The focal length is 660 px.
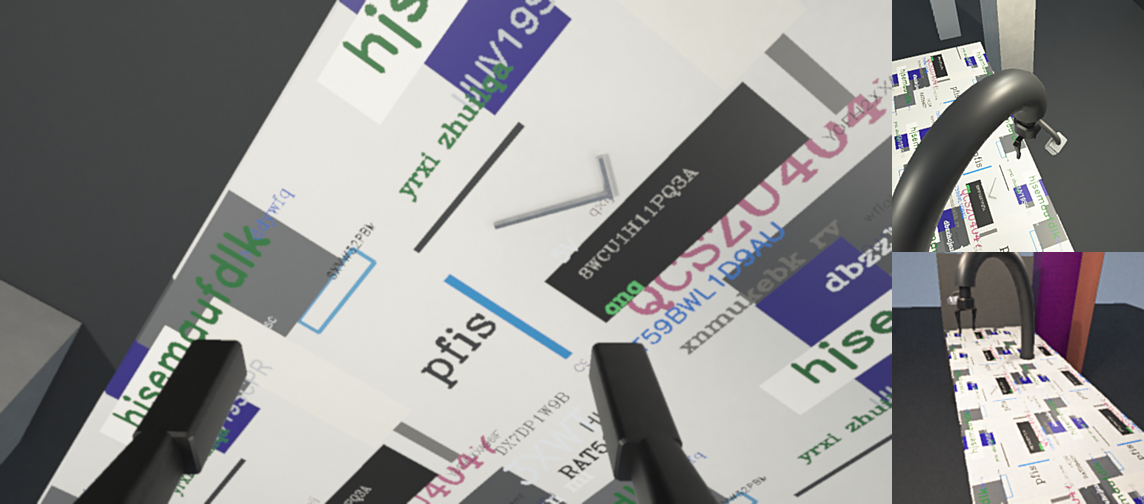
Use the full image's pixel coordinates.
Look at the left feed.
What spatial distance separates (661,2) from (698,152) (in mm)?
88

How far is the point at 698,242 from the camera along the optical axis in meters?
0.401

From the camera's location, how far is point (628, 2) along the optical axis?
0.334 metres

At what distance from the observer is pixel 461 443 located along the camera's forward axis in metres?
0.505

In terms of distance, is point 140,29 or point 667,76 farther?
point 140,29

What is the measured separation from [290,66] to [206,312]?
0.674 m

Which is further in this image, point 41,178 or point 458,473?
point 41,178

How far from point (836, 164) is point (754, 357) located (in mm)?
140

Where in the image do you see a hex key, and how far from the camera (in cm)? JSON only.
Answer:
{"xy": [567, 205], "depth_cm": 39.0}

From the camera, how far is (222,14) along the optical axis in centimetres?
100.4

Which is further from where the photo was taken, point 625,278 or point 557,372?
point 557,372

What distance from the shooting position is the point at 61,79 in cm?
107.8

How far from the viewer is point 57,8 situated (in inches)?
40.09

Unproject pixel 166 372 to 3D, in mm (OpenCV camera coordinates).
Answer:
(-208, 90, 490)

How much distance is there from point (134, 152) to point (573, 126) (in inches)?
38.69

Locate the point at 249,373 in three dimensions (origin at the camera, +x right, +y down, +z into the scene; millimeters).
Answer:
(-144, 89, 484)

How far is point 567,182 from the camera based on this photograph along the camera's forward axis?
1.271 ft

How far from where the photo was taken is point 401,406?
49.0cm
